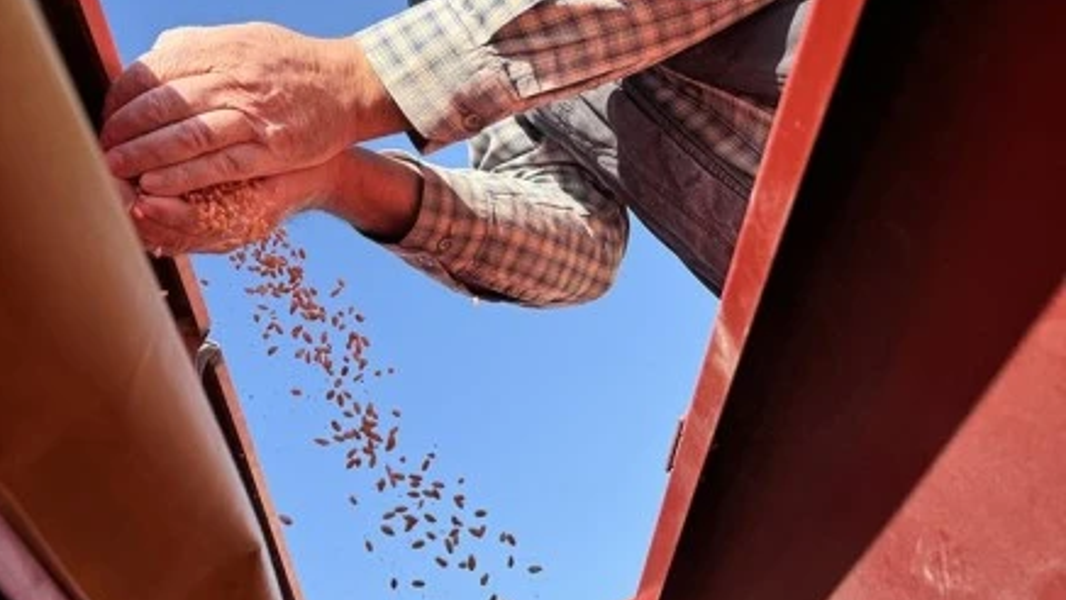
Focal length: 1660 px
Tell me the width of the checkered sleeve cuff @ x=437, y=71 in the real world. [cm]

9.0 cm

